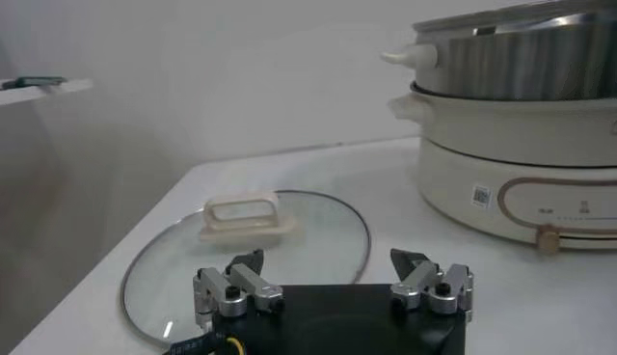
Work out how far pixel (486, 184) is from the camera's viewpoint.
31.2 cm
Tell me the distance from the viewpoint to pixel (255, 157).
70.0 cm
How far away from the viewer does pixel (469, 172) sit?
32.3 cm
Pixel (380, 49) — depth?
62.1 cm
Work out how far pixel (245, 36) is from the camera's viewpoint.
61.0 cm
